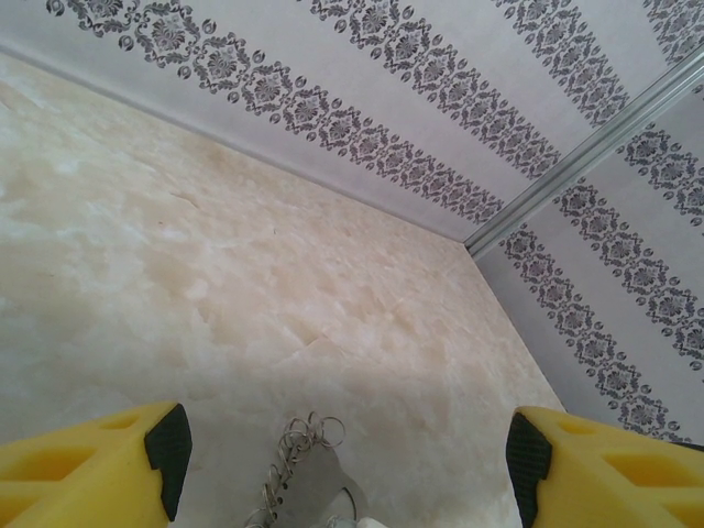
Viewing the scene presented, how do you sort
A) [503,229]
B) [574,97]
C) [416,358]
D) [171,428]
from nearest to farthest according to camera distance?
1. [171,428]
2. [416,358]
3. [574,97]
4. [503,229]

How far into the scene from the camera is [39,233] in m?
0.28

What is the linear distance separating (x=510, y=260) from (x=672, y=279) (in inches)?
10.80

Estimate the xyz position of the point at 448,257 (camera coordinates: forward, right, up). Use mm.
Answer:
(760, 182, 17)

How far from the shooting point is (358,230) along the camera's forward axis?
23.42 inches

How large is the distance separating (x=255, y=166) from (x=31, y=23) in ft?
0.79

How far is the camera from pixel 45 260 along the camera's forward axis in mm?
273

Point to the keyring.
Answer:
(314, 468)

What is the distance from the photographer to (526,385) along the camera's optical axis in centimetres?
63.7

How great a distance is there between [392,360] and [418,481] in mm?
122

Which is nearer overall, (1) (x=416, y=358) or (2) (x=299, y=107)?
(1) (x=416, y=358)

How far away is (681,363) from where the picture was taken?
2.161 feet

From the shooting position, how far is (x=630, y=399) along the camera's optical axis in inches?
27.33

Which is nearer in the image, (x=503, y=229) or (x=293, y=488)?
(x=293, y=488)

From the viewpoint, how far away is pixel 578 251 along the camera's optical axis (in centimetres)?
79.5

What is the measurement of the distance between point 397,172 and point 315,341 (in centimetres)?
39.0

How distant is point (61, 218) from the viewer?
0.30m

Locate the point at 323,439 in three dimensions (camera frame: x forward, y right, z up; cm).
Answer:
(33.1, -1.6, -13.1)
